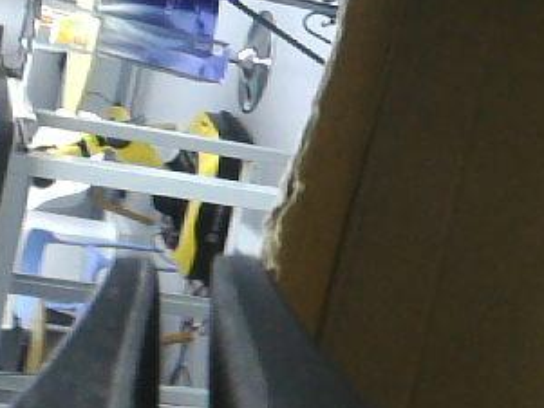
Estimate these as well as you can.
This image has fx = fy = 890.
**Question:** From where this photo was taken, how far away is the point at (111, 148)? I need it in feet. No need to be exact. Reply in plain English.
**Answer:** Somewhere near 12 ft.

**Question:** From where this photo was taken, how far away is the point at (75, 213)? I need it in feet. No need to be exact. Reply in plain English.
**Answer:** Somewhere near 16 ft.

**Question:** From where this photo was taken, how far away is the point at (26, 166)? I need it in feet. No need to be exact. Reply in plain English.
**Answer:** Somewhere near 6 ft.

